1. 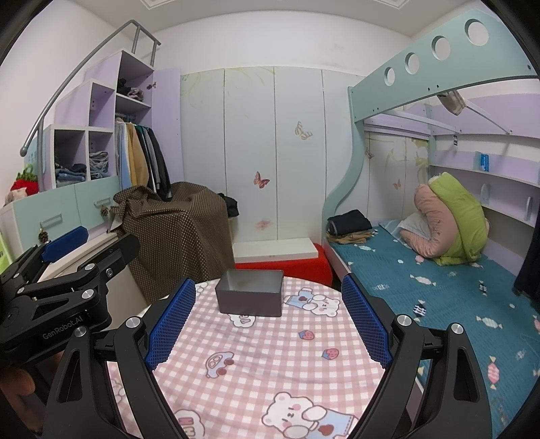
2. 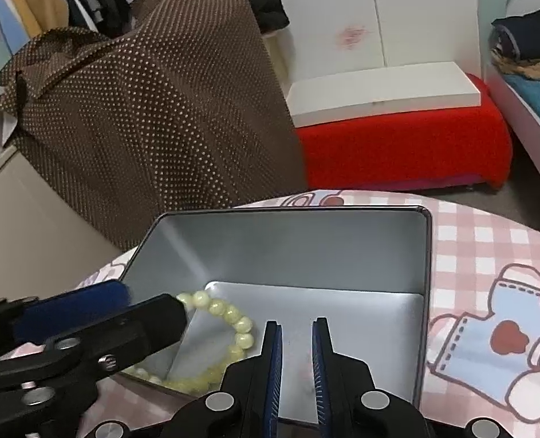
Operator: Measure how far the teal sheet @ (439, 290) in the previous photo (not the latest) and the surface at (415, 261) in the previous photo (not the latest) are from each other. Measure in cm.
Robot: 33.6 centimetres
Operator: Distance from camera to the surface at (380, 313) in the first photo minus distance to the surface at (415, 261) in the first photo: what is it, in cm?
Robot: -101.6 centimetres
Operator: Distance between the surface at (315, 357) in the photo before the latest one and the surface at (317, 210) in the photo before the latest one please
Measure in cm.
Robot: 149.5 centimetres
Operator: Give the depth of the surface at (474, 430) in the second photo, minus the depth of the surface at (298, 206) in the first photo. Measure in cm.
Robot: -165.3 centimetres
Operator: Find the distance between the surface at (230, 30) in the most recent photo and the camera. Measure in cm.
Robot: 76.9 centimetres
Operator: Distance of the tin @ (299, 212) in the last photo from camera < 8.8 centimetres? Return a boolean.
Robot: False
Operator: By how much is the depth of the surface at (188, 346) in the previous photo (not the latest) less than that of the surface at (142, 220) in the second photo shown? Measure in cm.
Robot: 52.1 centimetres
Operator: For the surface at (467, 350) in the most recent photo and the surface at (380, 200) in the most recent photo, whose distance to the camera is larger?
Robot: The surface at (380, 200) in the most recent photo
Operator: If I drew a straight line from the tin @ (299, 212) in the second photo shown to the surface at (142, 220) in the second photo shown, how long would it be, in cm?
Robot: 77.9 centimetres
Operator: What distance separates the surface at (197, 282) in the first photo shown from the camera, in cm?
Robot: 95.9 centimetres
